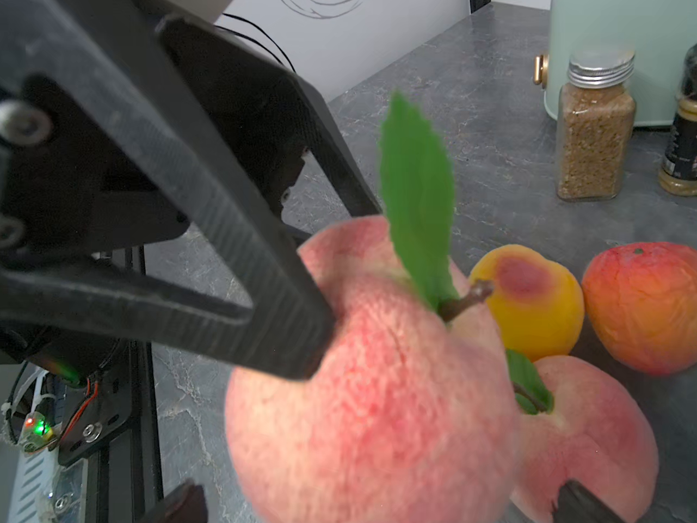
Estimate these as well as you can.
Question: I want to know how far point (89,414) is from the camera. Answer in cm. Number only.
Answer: 36.0

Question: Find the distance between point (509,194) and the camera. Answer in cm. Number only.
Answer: 35.2

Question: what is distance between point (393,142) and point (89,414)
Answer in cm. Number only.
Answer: 41.2

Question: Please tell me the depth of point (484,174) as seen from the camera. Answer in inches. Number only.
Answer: 15.0

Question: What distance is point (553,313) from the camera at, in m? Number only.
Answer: 0.203

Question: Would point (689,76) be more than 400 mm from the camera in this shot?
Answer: no

